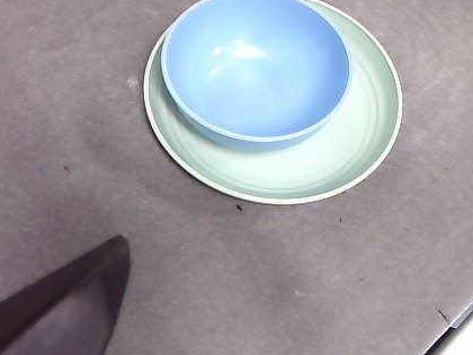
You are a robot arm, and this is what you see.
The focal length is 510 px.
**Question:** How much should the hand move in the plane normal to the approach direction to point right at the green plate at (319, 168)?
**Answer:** Right by 0.8 centimetres, then down by 9.9 centimetres

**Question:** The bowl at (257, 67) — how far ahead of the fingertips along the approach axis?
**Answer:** 30.9 centimetres

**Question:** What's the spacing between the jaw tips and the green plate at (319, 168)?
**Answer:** 27.1 centimetres

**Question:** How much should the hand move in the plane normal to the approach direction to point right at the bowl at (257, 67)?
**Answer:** Left by 4.2 centimetres, then down by 3.3 centimetres

